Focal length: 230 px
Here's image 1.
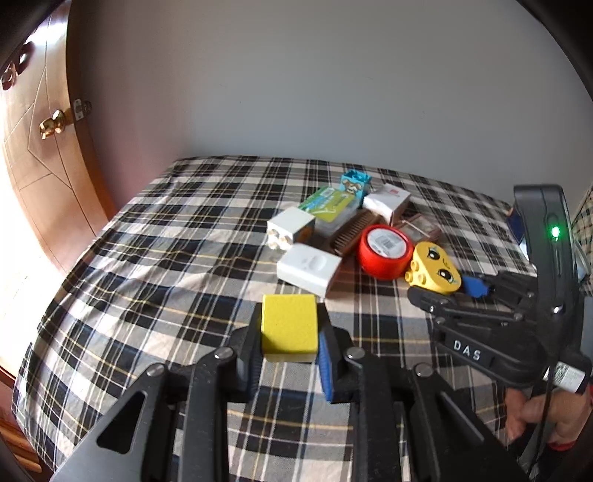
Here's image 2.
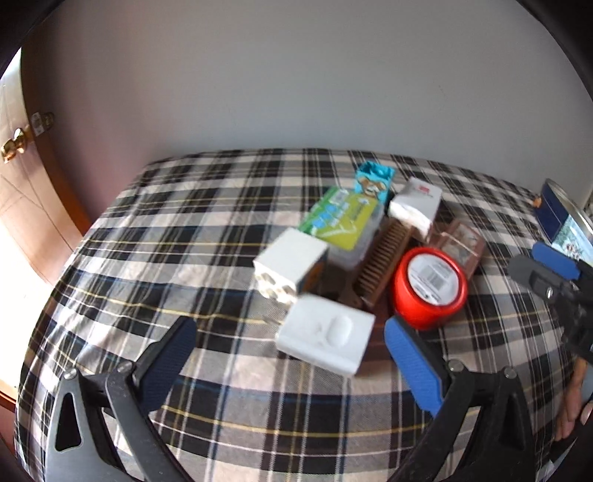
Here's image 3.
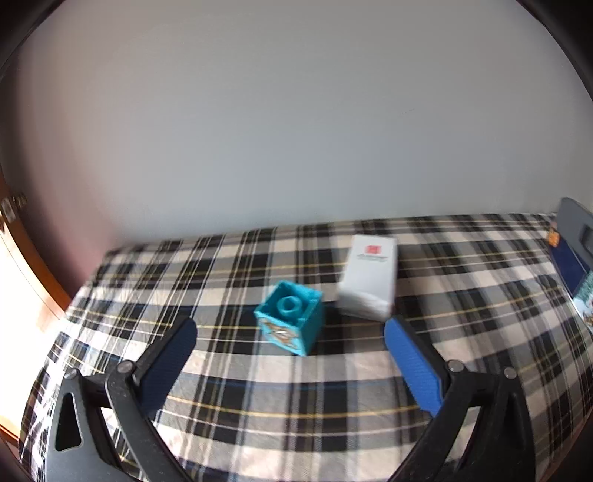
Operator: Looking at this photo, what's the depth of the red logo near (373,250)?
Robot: The depth is 187mm.
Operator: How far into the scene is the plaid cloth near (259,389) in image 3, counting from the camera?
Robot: That's 133mm.
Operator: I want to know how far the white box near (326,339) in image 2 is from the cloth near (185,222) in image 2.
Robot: It comes to 181mm.
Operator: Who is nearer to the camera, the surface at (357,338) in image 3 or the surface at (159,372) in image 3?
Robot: The surface at (159,372) in image 3, I think.
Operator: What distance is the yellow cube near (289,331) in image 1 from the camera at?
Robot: I'd say 93mm.
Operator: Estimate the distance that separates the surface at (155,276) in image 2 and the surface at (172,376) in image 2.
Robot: I get 122mm.
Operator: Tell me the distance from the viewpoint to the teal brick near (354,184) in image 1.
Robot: Depth: 271mm.
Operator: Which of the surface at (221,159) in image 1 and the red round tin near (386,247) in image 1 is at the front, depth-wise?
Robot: The red round tin near (386,247) in image 1 is closer to the camera.
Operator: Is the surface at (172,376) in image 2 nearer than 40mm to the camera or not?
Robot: No
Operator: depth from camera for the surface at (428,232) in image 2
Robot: It's 169mm away.
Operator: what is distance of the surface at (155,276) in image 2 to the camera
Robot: Estimated at 170mm.
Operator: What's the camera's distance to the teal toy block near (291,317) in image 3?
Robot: About 136mm from the camera.
